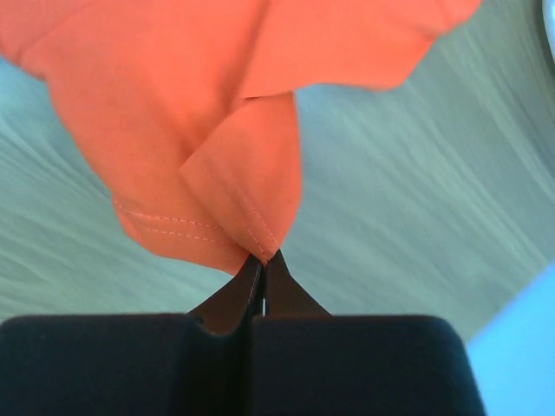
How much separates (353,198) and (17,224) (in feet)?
0.593

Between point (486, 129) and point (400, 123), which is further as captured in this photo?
point (486, 129)

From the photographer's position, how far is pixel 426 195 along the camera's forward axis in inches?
9.20

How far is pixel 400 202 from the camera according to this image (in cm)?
22.9

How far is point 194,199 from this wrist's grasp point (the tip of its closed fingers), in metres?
0.046

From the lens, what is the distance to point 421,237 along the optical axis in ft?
0.823

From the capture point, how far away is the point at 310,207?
0.687ft

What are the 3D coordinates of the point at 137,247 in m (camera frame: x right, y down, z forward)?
(-0.077, 0.020, 0.186)

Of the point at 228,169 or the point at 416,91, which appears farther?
the point at 416,91

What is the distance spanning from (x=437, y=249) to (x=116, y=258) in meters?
0.224

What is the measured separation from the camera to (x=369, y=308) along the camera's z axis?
26.9cm

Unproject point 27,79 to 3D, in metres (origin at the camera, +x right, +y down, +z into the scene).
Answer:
(-0.103, -0.054, 0.138)

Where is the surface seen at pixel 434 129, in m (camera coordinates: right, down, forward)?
(0.096, -0.050, 0.211)

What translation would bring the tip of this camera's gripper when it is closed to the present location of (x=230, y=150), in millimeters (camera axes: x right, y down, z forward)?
(-17, -47, 7)

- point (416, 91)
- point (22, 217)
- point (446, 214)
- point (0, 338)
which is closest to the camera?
point (0, 338)

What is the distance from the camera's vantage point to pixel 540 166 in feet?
0.838

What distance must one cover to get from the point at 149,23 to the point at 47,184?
3.43 inches

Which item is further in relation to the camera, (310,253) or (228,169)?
(310,253)

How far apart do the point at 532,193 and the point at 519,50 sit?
117mm

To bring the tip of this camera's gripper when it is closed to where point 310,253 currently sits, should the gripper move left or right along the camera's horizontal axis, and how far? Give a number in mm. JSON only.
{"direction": "right", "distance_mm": 26}

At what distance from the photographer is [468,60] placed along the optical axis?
196 mm

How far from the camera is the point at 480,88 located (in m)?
0.208

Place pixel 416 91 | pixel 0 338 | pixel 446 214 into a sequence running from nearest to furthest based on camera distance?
pixel 0 338, pixel 416 91, pixel 446 214

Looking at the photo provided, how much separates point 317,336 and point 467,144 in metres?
0.233

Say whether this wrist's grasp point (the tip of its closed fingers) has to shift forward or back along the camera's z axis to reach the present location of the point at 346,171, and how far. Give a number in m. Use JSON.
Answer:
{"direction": "forward", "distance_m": 0.056}

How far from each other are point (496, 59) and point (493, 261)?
169mm

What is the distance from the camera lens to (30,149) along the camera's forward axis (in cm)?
15.0
